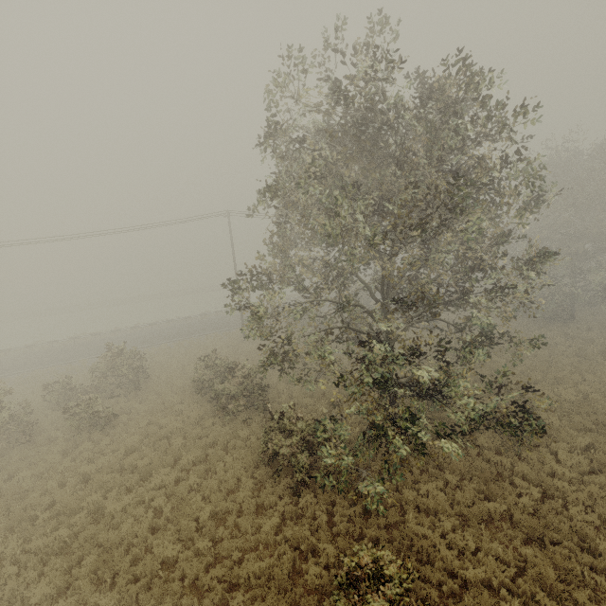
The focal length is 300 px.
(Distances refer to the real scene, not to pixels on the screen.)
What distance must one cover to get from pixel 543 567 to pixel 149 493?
12.6 meters

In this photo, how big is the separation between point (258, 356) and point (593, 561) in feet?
67.7

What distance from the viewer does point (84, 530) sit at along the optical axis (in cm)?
1054

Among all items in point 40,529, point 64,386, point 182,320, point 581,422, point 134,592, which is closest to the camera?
point 134,592

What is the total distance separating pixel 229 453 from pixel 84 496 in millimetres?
5492

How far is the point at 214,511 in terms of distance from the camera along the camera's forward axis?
425 inches

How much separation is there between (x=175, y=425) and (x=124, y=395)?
22.4ft

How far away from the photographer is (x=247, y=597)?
785cm

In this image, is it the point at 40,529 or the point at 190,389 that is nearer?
the point at 40,529

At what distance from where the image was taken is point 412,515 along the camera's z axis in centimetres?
984

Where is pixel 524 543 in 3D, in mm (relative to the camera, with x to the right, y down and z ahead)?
(6476, 7031, 8875)

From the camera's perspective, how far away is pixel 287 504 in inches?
423

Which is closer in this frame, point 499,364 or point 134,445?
point 134,445

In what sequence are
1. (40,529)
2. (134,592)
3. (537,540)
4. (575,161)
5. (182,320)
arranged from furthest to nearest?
1. (182,320)
2. (575,161)
3. (40,529)
4. (537,540)
5. (134,592)

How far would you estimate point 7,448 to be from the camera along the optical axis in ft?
50.5

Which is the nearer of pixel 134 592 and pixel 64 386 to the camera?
pixel 134 592

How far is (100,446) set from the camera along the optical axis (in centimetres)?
1458

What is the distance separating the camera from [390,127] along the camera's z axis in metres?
7.52

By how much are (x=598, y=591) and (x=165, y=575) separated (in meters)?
11.5

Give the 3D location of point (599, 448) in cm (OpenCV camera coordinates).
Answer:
(1138, 557, 1162)
